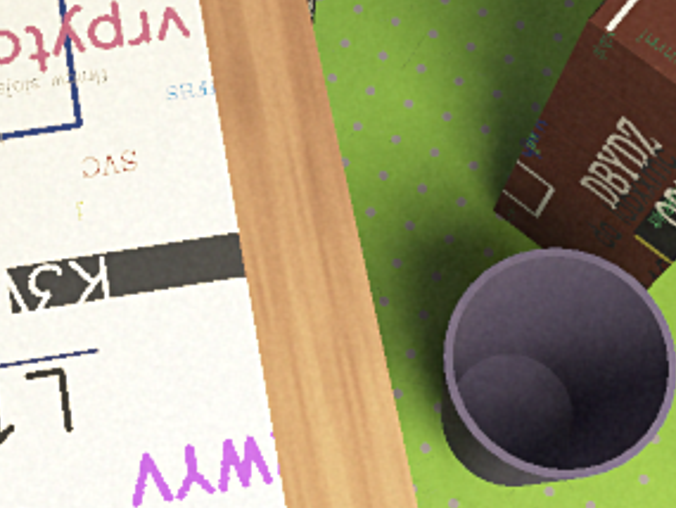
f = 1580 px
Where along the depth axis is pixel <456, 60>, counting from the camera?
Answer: 707 millimetres.
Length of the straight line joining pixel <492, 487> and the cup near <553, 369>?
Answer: 56 millimetres.
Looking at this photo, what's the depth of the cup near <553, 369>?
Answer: 663 millimetres.
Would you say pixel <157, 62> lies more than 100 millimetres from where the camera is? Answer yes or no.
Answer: Yes.
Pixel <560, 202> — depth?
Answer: 630 millimetres.
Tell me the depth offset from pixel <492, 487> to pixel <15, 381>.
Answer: -437 millimetres.
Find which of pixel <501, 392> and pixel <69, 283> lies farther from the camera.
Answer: Pixel <501, 392>.
